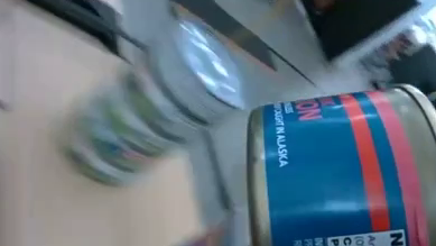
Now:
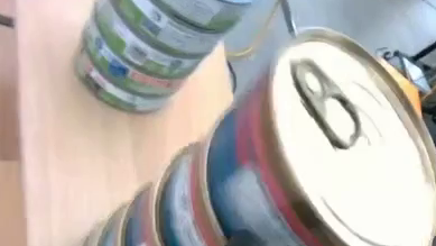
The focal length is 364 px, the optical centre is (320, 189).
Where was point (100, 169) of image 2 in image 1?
[80, 236]
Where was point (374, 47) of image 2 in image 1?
hidden
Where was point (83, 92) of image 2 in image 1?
[65, 164]
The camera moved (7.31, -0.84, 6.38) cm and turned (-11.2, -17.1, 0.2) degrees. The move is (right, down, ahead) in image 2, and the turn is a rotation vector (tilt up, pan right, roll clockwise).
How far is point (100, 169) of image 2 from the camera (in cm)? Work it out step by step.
Match in image 1: (80, 236)
Lens distortion: small
Without the rotation = (80, 236) rotated by (11.2, 17.1, -0.2) degrees = (215, 163)
Parallax in x = 215 - 100 = 115 px
Pixels from centre = 215 - 320 = -105 px
Depth = (focal length * move right - pixels from centre * move ahead) / parallax = (364 * 7.31 - (-105) * 6.38) / 115 = (2660.84 - (-669.9)) / 115 = 3330.74 / 115 = 29.0 cm
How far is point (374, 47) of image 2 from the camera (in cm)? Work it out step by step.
Match in image 1: hidden, so can't triangulate
Depth by eye: about 323.8 cm
